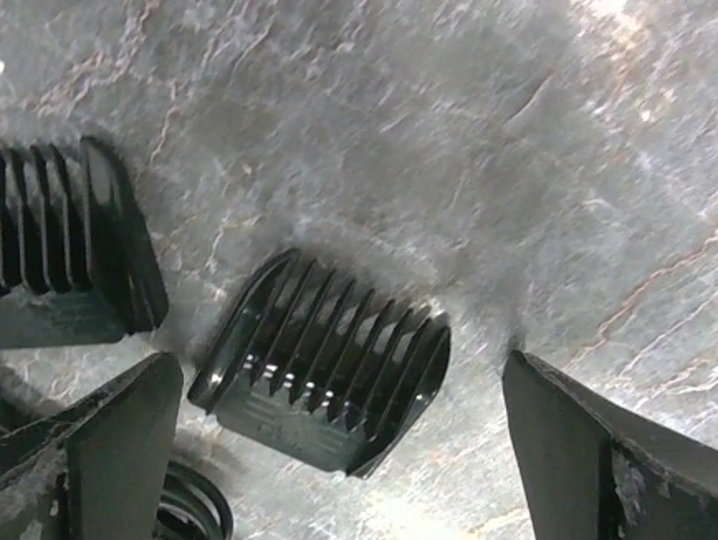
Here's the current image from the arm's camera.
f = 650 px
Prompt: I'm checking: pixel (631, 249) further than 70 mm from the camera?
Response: yes

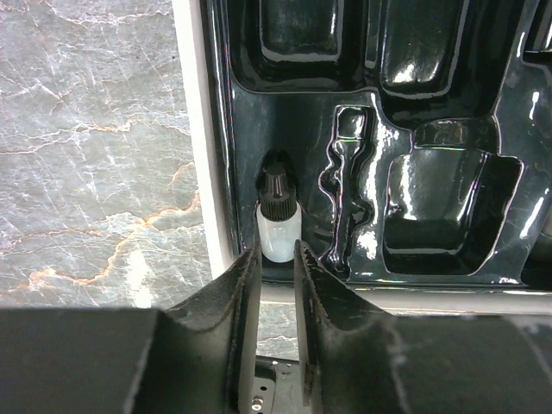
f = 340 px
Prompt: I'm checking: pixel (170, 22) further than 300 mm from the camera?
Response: no

